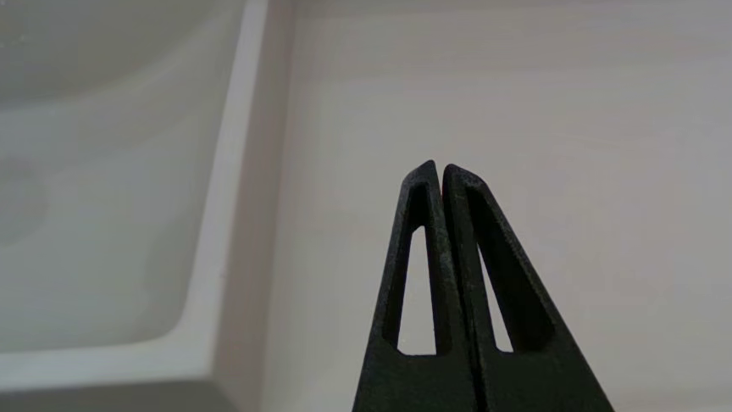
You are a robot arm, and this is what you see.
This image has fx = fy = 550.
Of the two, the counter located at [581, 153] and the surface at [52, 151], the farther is the surface at [52, 151].
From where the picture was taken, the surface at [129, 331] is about 32.0cm away.
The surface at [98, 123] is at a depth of 44.4cm.
